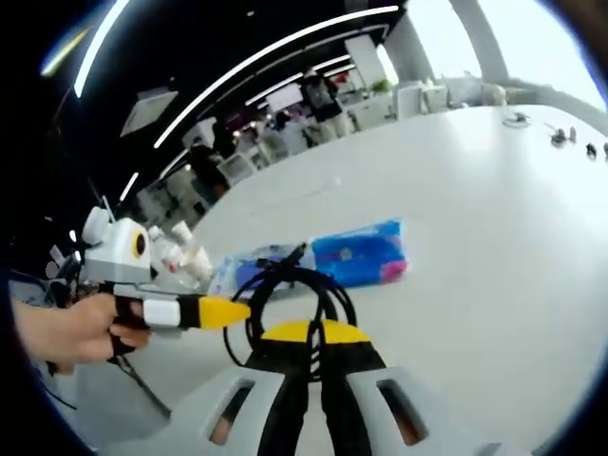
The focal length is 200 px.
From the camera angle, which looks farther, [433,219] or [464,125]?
[464,125]

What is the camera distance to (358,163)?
56.9 centimetres

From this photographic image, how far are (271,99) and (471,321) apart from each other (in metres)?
3.74

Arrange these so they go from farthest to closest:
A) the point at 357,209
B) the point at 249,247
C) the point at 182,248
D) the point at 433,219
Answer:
the point at 182,248
the point at 249,247
the point at 357,209
the point at 433,219

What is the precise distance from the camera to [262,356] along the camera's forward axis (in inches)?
2.57

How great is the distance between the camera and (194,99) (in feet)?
9.98

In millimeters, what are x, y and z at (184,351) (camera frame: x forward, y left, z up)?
(260, 232, -215)

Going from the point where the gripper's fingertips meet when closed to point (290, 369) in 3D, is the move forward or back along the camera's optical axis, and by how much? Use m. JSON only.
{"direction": "back", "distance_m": 0.068}

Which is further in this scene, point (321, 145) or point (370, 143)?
point (321, 145)

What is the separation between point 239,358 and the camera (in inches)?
8.64

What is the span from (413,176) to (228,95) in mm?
5378

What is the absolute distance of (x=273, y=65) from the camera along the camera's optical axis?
11.905 feet

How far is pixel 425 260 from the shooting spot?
0.22 m

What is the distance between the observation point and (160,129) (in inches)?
128.89

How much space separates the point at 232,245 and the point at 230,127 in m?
3.55

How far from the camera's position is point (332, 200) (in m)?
0.46

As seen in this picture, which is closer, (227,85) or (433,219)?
(433,219)

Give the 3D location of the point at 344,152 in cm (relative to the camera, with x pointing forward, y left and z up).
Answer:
(72.6, -11.9, 30.5)

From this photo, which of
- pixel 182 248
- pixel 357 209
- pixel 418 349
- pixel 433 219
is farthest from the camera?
pixel 182 248

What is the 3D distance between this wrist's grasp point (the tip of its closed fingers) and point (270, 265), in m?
0.08

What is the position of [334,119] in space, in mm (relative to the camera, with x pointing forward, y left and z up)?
(2502, -299, 1579)

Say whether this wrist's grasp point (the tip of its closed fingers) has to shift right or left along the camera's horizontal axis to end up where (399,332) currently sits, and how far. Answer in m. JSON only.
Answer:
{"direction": "right", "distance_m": 0.076}

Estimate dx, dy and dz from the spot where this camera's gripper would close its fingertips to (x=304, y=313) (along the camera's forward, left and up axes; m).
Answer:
(0.118, 0.023, -0.050)

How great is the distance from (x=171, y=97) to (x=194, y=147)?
1096 mm

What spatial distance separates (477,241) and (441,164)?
0.835 feet

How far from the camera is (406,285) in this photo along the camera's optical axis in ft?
0.70

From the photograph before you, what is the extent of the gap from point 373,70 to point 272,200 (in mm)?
5680
